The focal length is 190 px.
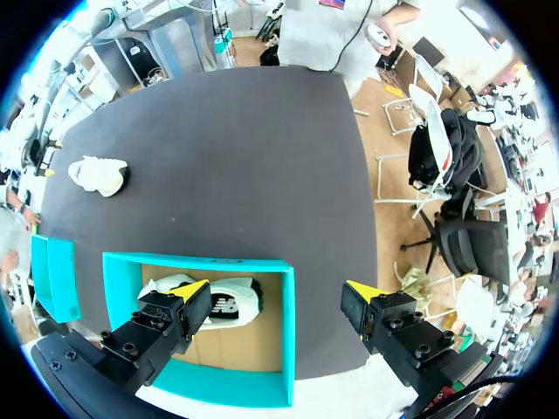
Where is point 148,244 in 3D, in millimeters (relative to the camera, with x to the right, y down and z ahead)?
(-329, 79, 380)

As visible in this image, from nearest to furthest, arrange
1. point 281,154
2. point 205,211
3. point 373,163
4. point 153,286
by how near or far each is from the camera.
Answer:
point 153,286 < point 205,211 < point 281,154 < point 373,163

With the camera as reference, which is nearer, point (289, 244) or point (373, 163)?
point (289, 244)

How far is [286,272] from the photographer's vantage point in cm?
26.7

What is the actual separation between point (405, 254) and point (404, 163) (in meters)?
0.80

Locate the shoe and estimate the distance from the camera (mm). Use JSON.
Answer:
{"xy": [219, 301], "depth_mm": 324}

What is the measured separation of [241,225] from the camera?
15.85 inches

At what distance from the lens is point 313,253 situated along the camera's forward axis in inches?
15.69

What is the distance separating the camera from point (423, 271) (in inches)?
40.72

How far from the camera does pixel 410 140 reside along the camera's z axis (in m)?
1.40

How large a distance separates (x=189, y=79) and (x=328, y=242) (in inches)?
28.20

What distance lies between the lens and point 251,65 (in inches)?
57.57

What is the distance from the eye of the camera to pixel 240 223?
1.325ft

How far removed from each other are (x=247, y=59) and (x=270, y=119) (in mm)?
1788

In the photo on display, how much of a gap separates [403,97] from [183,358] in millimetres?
2810

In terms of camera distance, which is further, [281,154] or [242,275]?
[281,154]

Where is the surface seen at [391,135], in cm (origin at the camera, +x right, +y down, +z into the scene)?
(107.0, -73.5, 138.9)

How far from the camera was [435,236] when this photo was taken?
1.00 meters
